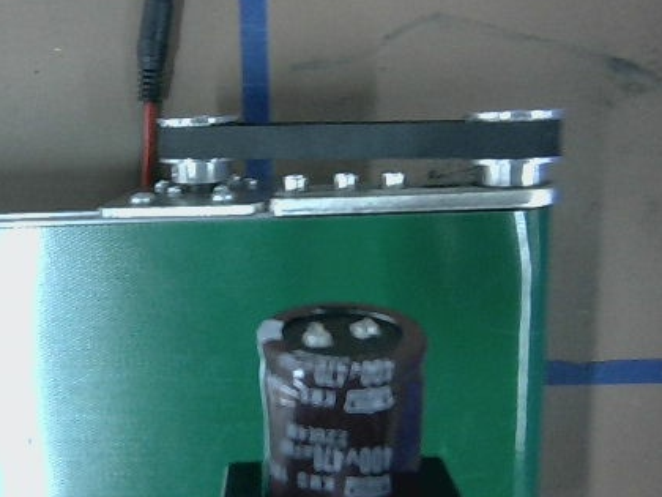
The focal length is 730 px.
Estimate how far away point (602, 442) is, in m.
0.288
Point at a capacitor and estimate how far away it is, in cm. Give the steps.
Location: (341, 362)
Edge pixels: (267, 459), (418, 459)
Size in the image = 418 - 267 = 151 px
Physical size ≈ 2.7 cm
Depth = focal length × physical size / size in the image = 730 × 2.7 / 151 = 13.1 cm
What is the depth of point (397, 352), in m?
0.127
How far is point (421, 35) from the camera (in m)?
0.263
